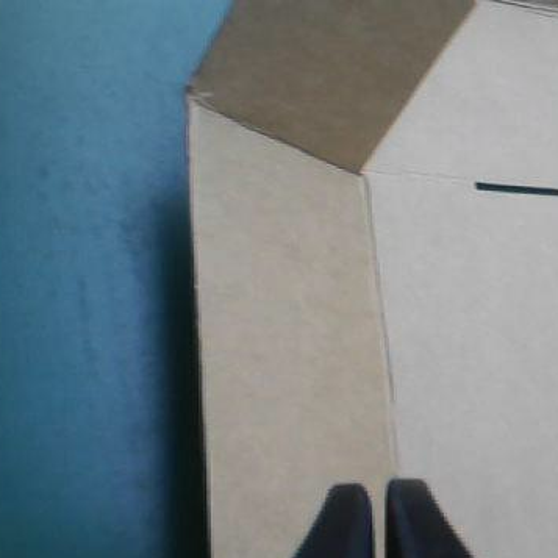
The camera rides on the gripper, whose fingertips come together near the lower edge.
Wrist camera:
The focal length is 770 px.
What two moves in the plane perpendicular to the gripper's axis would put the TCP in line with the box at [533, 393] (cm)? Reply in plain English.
The gripper should go 7.6 centimeters right and 7.9 centimeters down.
